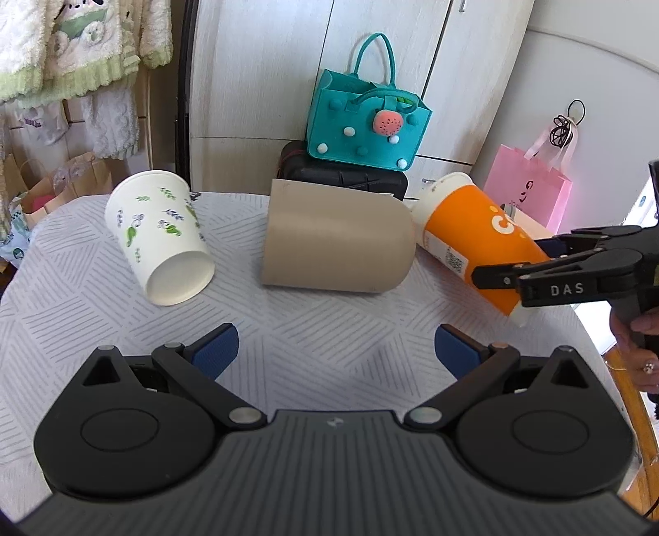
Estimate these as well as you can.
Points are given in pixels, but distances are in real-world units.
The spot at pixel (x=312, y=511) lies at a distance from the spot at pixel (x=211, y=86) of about 90.1 cm.
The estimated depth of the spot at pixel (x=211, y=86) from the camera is 70.6 cm.
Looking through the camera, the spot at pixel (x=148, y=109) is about 77.8 cm away.
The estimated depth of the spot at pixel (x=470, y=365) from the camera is 10.6 cm.
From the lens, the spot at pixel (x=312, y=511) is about 3.6 cm away.
